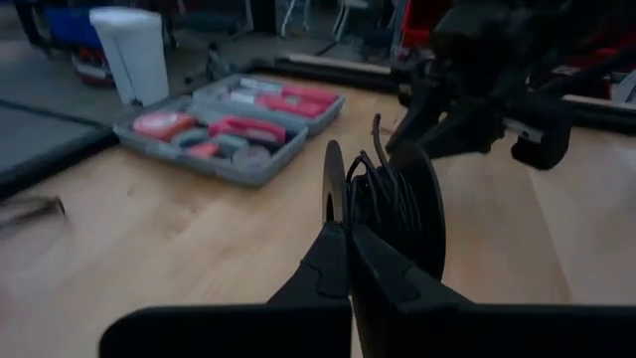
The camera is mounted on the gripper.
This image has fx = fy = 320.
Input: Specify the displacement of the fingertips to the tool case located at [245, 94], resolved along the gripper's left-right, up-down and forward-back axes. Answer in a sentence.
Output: For the tool tip to get to the tool case located at [245, 94], move it 12.5 centimetres left, 1.2 centimetres up and 40.8 centimetres forward.
